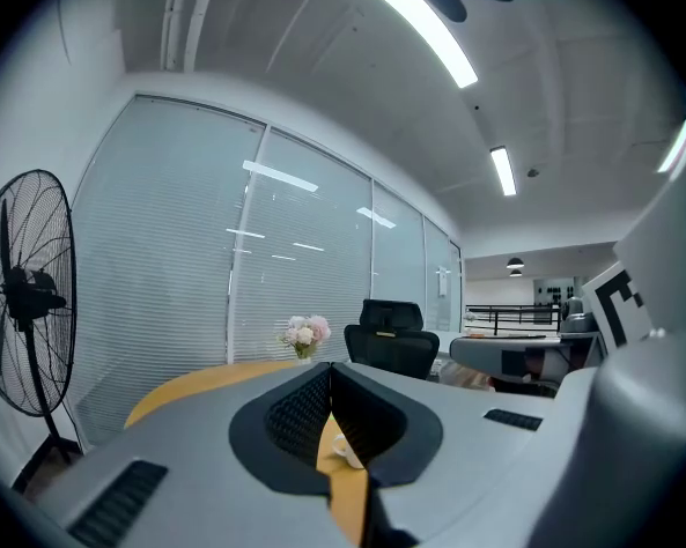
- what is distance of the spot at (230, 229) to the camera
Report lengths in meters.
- 0.886 m
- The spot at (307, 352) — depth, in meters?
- 0.499 m
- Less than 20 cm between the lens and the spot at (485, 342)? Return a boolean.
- true
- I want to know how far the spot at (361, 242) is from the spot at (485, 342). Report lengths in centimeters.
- 146.4 cm
